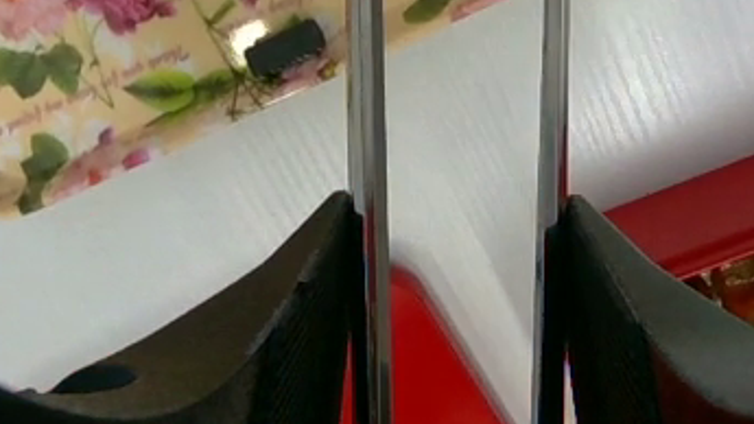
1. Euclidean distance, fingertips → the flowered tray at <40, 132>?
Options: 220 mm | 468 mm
220 mm
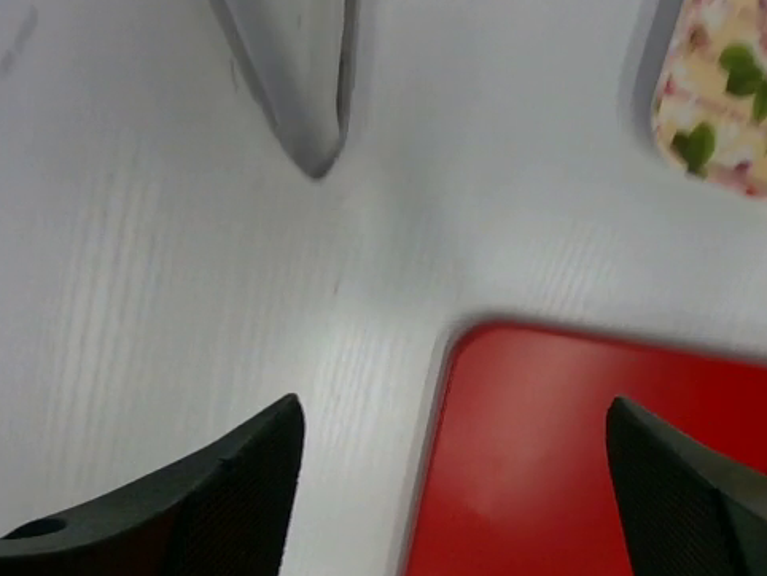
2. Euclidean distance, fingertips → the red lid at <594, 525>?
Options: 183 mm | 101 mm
183 mm
